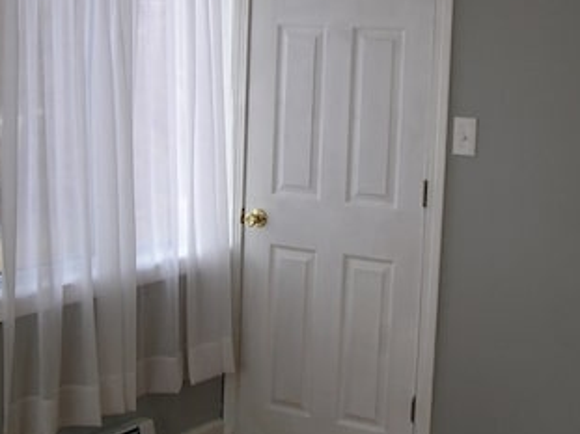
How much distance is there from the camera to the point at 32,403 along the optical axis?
3267 millimetres

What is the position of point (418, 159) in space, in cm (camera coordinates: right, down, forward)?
(45, -20, 365)

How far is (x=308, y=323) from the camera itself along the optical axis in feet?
12.9

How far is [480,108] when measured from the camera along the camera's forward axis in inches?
140

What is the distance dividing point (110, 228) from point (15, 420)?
65 cm

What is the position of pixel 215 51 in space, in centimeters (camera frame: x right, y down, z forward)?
(-27, -60, 374)

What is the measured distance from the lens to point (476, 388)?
368cm

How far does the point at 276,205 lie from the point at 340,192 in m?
0.26

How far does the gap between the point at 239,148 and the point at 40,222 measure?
3.25 ft

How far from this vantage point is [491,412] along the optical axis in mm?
3665

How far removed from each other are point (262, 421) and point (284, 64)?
1367 mm

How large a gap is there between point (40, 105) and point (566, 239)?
1741mm

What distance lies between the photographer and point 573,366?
3.51 metres

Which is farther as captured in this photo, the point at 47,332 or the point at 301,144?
the point at 301,144

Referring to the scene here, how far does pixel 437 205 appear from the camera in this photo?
11.9 feet

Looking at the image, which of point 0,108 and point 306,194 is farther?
point 306,194

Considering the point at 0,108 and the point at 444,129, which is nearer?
the point at 0,108

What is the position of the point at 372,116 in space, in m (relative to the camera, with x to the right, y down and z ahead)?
(0.29, -0.36, 3.69)

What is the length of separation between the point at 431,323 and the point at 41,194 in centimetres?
142

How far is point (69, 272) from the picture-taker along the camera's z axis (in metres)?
3.34

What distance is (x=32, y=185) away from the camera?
3157 mm
